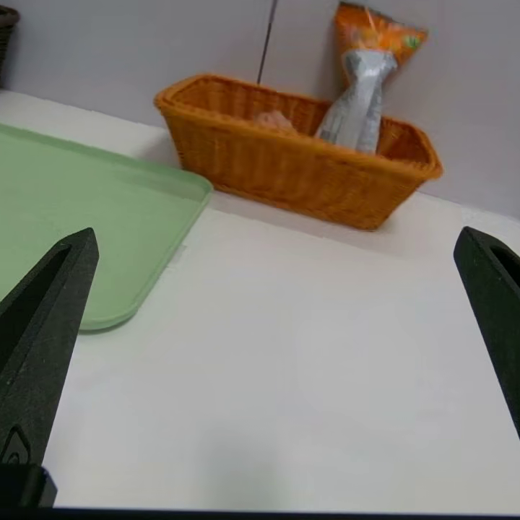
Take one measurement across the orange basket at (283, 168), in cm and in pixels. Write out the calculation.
True span ≈ 25.4 cm
Edge pixels: (164, 117), (419, 185)
Span in pixels = √((419 − 164)² + (185 − 117)²) = 264 px
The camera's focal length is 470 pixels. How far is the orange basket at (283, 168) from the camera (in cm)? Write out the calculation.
Depth = focal length × true span ÷ span in pixels = 470 × 25.4 ÷ 264 = 45.2 cm
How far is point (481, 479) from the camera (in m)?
0.259
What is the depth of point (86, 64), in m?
0.641
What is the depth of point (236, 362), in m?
0.301
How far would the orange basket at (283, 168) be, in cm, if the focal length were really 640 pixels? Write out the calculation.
Depth = focal length × true span ÷ span in pixels = 640 × 25.4 ÷ 264 = 61.6 cm
